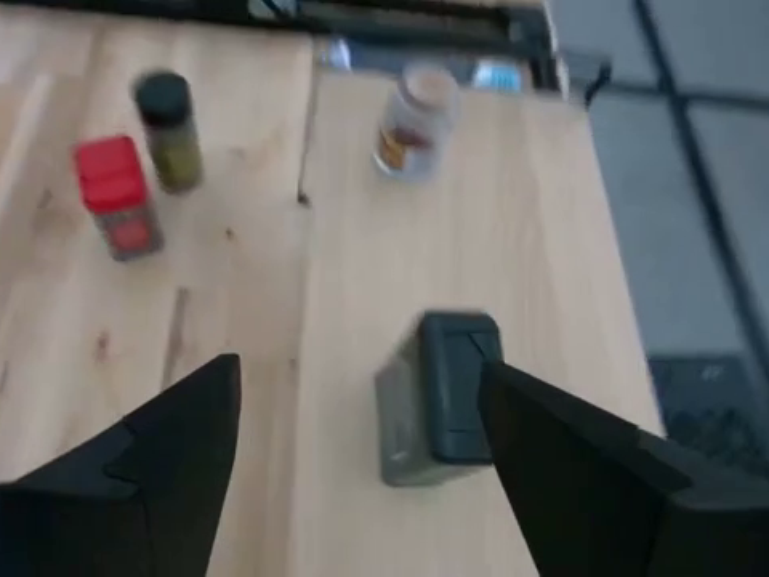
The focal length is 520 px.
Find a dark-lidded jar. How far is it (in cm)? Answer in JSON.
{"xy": [161, 88], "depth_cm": 39.4}
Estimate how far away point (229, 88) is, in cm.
54.2
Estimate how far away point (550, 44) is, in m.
0.595
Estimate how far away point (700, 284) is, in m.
1.379
